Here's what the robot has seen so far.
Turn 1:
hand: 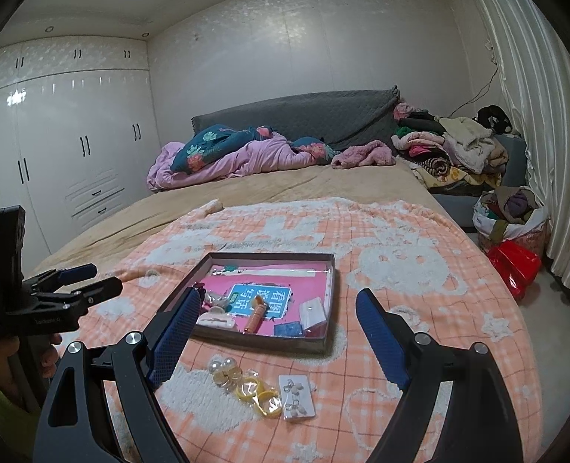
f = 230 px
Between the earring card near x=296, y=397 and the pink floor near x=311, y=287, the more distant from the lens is the pink floor.
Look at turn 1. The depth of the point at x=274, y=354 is thirty-one centimetres.
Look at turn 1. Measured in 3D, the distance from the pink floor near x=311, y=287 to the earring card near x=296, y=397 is twenty-three centimetres.
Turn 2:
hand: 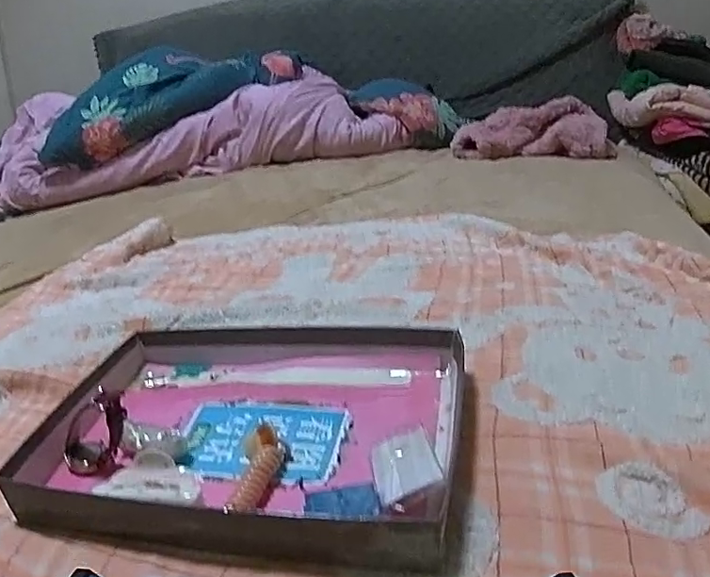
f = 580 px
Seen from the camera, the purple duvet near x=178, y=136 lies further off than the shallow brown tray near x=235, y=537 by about one hundred thirty centimetres.
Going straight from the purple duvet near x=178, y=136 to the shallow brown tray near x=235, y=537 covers one hundred fifty centimetres.
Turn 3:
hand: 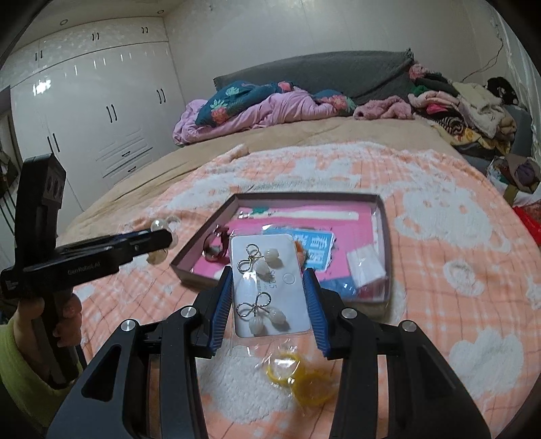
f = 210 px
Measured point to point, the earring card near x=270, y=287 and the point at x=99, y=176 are two hundred forty-four centimetres apart.
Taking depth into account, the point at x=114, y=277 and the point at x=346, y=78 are two hundred eleven centimetres apart.
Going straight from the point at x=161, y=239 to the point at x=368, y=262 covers twenty-three centimetres.
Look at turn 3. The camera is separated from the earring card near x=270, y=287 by eleven centimetres.
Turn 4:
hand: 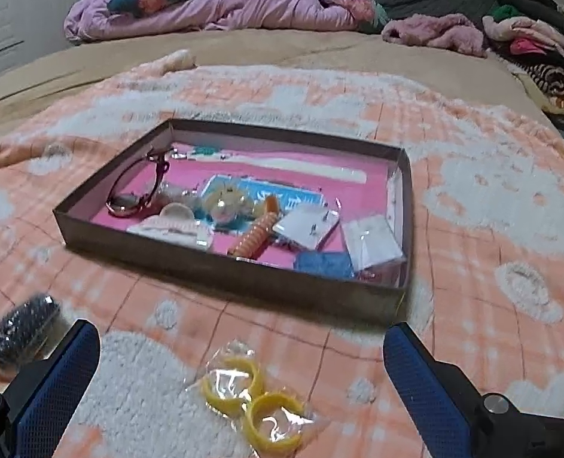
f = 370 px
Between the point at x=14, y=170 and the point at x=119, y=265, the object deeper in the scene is the point at x=14, y=170.
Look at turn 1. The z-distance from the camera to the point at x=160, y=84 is two hundred twenty-seven centimetres.
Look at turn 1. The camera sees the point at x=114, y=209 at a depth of two hundred seven centimetres.
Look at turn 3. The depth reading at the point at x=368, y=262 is twenty-three centimetres.
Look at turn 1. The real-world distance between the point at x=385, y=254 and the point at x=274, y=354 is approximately thirty-five centimetres.
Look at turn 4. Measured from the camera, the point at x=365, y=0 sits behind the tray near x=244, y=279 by one hundred five centimetres.
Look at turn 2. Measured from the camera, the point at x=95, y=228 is one hundred twenty-one centimetres away.
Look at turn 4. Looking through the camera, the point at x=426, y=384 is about nine centimetres away.
